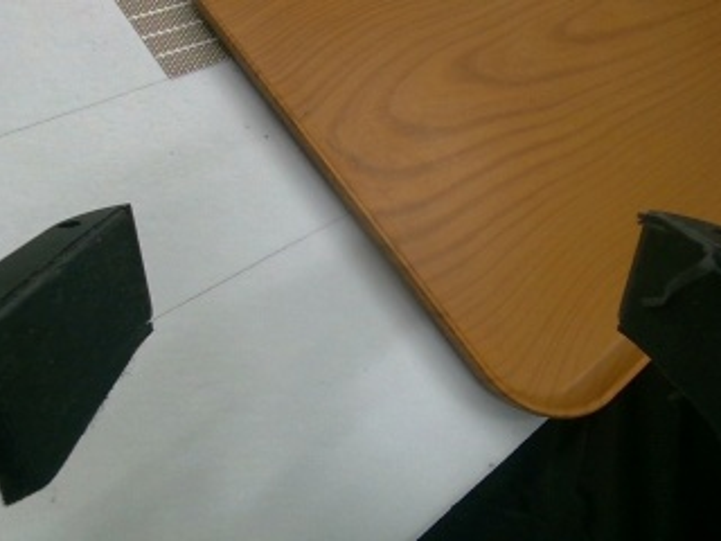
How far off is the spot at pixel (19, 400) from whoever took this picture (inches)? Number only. 2.4
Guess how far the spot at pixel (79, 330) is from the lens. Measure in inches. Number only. 2.8
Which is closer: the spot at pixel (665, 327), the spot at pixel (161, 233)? spot at pixel (665, 327)
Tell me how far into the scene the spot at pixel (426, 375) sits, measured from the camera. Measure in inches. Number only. 6.9
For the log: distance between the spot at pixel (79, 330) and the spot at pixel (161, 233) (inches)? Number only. 4.4
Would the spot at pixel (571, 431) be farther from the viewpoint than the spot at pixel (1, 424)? Yes
